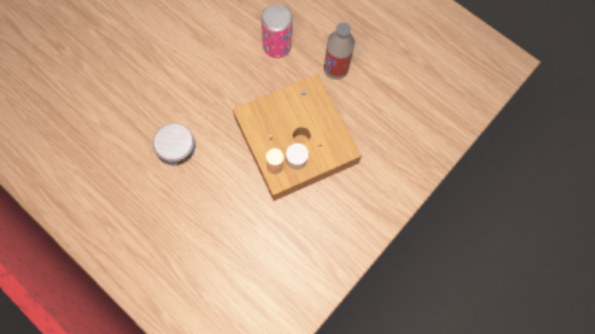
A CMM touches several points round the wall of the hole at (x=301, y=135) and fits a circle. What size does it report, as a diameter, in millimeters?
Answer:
37 millimeters.
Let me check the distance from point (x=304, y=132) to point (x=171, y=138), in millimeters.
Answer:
277 millimeters.
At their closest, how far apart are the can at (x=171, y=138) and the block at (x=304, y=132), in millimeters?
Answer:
96 millimeters.
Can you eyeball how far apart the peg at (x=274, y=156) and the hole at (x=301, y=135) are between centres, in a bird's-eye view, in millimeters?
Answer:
87 millimeters.
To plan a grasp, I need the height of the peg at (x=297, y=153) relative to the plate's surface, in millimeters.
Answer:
33 millimeters.
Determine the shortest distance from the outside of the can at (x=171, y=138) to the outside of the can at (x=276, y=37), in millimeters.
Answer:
248 millimeters.
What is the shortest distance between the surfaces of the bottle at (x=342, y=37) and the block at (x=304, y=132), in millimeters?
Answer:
31 millimeters.
